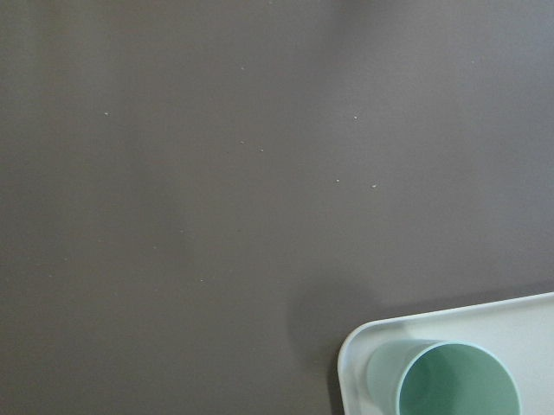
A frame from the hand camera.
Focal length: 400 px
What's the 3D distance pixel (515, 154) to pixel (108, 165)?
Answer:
34.8 cm.
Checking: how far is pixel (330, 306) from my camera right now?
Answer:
31.6 cm.
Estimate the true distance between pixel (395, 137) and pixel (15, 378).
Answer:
34.4 cm.
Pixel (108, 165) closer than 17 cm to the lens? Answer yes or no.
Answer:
No.
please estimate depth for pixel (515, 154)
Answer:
36.0 cm.
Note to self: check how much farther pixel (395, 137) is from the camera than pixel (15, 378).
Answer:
6.9 cm.
